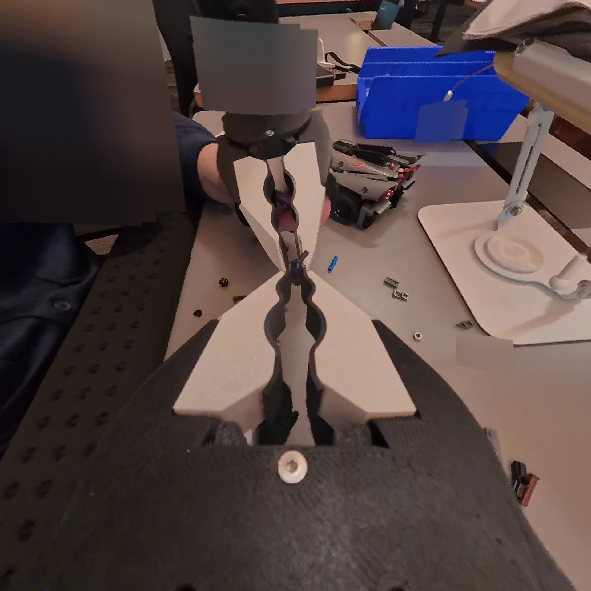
In the comparison between pixel column 198, row 320 and pixel column 556, row 118, the closer to the camera is pixel column 198, row 320.
In terms of distance to the camera, between pixel column 488, row 130 and pixel column 311, row 289 the larger belongs to pixel column 488, row 130.
The distance from the camera to pixel column 15, row 376 is 21.1 cm.
Relative to the camera, pixel column 45, row 257 sits at a depth of 27.1 cm.
Taking depth into account, pixel column 198, row 320 and pixel column 45, row 257 are 18.0 cm apart.
The depth at pixel column 422, row 283 is 29.6 cm.
The distance of pixel column 422, row 283 from pixel column 15, row 376 is about 40.8 cm.
